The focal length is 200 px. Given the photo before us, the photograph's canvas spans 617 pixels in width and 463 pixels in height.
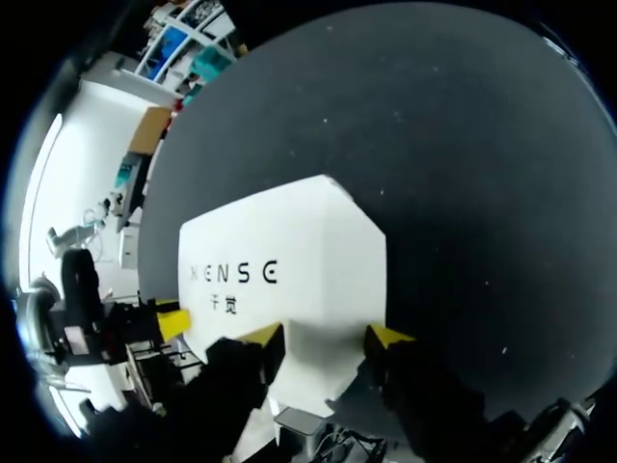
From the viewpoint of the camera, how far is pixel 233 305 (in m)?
0.143

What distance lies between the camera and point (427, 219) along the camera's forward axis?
127 mm

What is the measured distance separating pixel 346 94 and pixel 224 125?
0.223m

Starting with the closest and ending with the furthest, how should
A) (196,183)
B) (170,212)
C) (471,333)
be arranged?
(471,333)
(196,183)
(170,212)

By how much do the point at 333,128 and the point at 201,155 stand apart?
0.265 meters

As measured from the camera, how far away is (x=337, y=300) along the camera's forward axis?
11.3cm

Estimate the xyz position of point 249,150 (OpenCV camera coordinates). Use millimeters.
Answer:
(-92, -122, 222)

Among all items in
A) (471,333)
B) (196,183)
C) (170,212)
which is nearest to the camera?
(471,333)

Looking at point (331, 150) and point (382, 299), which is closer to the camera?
point (382, 299)

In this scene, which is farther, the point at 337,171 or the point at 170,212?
the point at 170,212

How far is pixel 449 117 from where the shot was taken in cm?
12.0

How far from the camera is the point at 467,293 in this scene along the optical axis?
4.29 inches

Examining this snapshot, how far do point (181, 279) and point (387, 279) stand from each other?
217mm

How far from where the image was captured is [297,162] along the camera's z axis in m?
0.184

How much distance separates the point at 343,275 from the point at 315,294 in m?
0.019

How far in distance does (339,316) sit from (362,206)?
0.083 meters

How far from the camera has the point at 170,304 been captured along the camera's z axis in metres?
0.184

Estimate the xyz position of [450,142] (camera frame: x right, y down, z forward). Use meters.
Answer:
(0.102, -0.084, 0.120)

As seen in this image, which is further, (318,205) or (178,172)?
(178,172)

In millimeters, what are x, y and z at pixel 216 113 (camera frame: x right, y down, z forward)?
(-213, -270, 298)

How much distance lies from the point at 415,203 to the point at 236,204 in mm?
139

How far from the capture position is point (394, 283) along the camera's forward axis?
0.438 feet

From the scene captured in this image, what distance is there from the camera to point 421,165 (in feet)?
0.431
